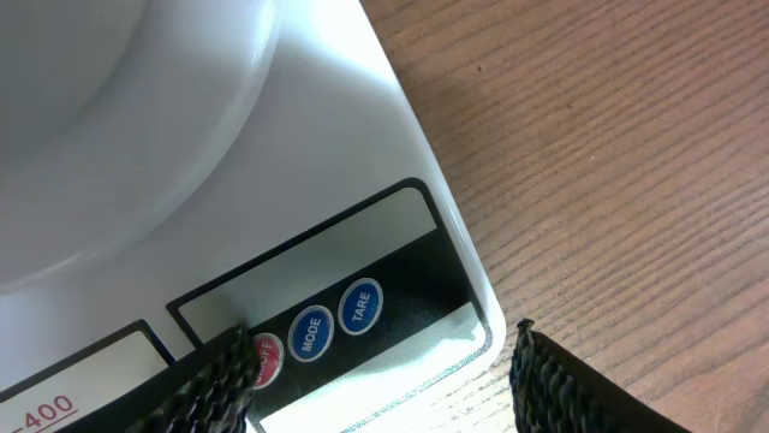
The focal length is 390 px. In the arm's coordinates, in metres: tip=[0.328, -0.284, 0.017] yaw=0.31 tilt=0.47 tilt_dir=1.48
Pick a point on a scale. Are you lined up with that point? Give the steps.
Scale: pixel (225, 196)
Where the gripper would land: (378, 344)
Error right in the picture ≈ -0.037 m
Error up in the picture ≈ 0.038 m
Picture right, in the arm's axes = (cos(yaw), sin(yaw)) = (cos(0.31), sin(0.31)) = (0.952, 0.305)
Picture up, in the arm's axes = (-sin(yaw), cos(yaw)) = (-0.305, 0.952)
Move = error right × picture right + error up × picture up = -0.037 × (0.952, 0.305) + 0.038 × (-0.305, 0.952) = (-0.047, 0.025) m
Target = tip + move = (0.328, -0.284) + (-0.047, 0.025) = (0.281, -0.259) m
Length of the move = √((-0.047)² + 0.025²) = 0.053 m
Lined up (within 0.02 m)? 0.053 ≥ 0.02, so no
